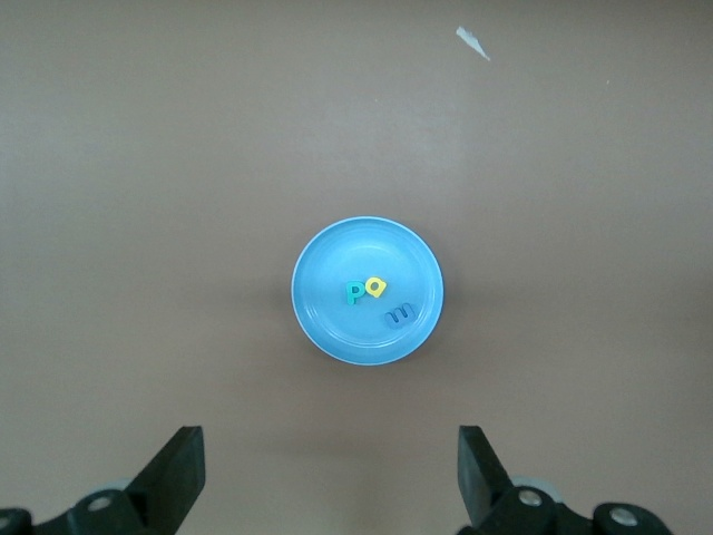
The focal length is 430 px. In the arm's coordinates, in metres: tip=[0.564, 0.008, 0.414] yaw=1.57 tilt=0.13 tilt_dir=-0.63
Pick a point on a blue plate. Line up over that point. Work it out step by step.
Blue plate: pixel (368, 279)
Going straight down, the gripper lands at: (375, 259)
Gap right in the image ≈ -0.011 m
Gap up in the image ≈ -0.026 m
Image right, in the arm's axes = (cos(yaw), sin(yaw)) = (cos(1.57), sin(1.57)) = (0.001, 1.000)
Image up, in the arm's axes = (-sin(yaw), cos(yaw)) = (-1.000, 0.001)
Move = gap right × image right + gap up × image up = -0.011 × (0.001, 1.000) + (-0.026) × (-1.000, 0.001) = (0.026, -0.011) m
New position = tip + move = (0.564, 0.008) + (0.026, -0.011) = (0.590, -0.003) m
Length of the move = √(0.026² + (-0.011)²) = 0.028 m
Lined up to begin with (within 0.02 m)? 0.028 ≥ 0.02, so no
